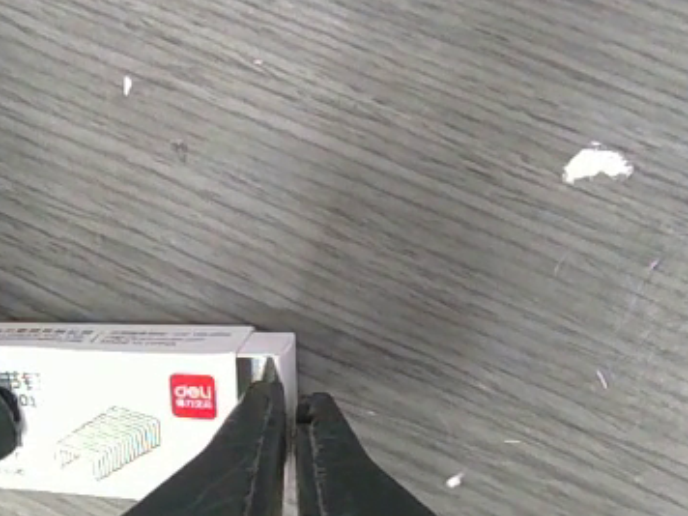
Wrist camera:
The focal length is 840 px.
How far off is pixel (348, 240) from whoever took this picture? -> approx. 0.151 metres
Which is closer: pixel (383, 126), pixel (26, 513)? -> pixel (383, 126)
Please compute the straight-line distance between pixel (227, 76) and pixel (383, 126). -> approx. 0.029 metres
What depth does the camera see pixel (227, 76) at? -> approx. 0.149 metres
Checking: how far is pixel (375, 57) from my camera right now? -> approx. 0.144 metres
